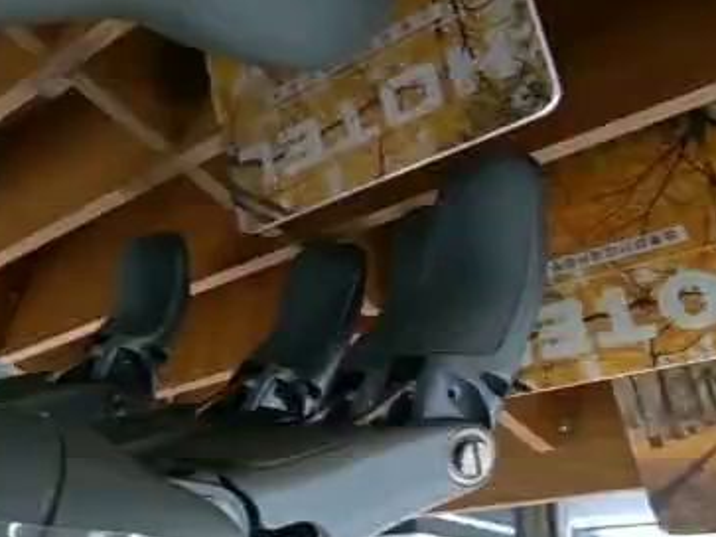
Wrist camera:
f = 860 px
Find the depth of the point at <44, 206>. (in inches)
About 7.9 in.
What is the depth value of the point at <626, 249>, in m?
About 0.157 m.
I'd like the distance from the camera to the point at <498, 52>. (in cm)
About 12.2 cm.
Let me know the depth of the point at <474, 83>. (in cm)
About 12.5 cm.
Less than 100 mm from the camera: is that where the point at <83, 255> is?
No.
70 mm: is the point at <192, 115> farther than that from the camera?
Yes.
